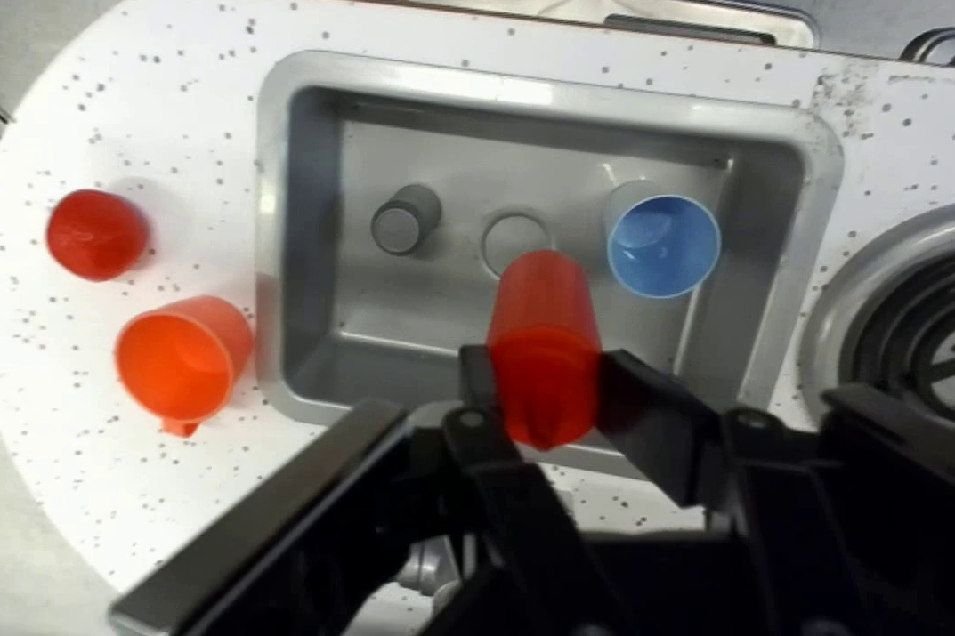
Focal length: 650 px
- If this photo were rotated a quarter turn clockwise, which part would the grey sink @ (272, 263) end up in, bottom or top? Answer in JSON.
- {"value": "top"}
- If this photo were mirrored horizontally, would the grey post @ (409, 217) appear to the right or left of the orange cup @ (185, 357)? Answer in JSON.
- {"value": "left"}
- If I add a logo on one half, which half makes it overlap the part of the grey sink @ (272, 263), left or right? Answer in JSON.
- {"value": "left"}
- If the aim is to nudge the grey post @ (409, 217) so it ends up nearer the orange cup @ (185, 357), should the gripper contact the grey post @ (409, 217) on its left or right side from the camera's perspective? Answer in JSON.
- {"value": "right"}
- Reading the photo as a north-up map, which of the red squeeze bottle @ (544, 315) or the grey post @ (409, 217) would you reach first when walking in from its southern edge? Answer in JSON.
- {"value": "the red squeeze bottle"}
